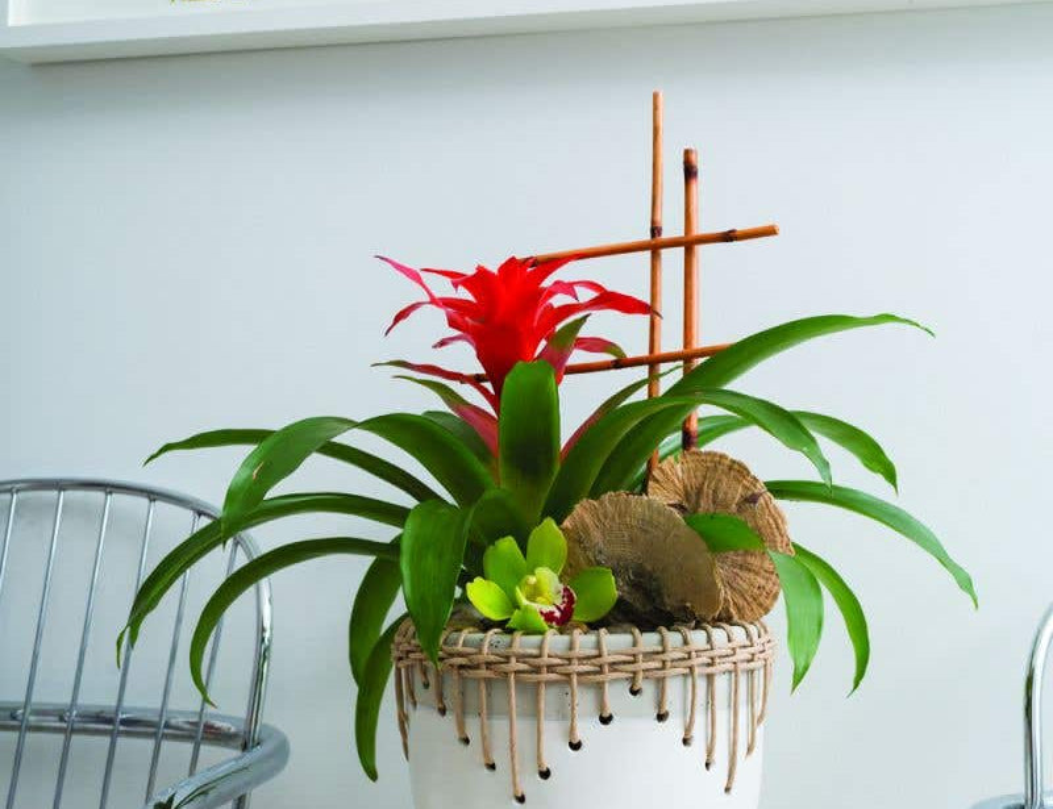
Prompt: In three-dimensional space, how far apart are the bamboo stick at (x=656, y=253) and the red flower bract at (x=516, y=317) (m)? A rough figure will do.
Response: 0.12 m.

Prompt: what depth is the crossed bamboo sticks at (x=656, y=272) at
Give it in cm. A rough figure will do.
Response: 117 cm.

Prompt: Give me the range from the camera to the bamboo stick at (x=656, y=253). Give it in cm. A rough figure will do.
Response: 117 cm.

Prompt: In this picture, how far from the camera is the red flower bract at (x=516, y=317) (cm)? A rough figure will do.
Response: 111 cm.

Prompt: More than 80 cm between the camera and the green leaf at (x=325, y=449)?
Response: Yes.

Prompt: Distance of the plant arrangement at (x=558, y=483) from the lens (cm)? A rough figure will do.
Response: 111 cm.

